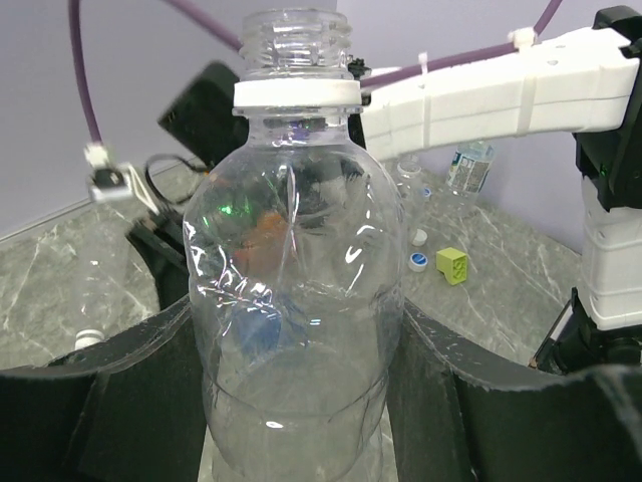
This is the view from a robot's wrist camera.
The picture puts the point at x=200, y=282 at a depth of 96 millimeters.
The picture puts the point at x=42, y=182 at a depth of 648 millimeters.
The picture puts the point at x=32, y=192 at a depth of 646 millimeters.
The picture puts the point at x=529, y=147 at a depth of 735 millimeters.
The picture puts the point at x=362, y=243 at a depth of 89 millimeters.
The picture puts the point at x=443, y=310 at a depth of 609 millimeters.
The estimated distance from the point at x=32, y=192 to the point at x=624, y=215 is 804 millimeters.
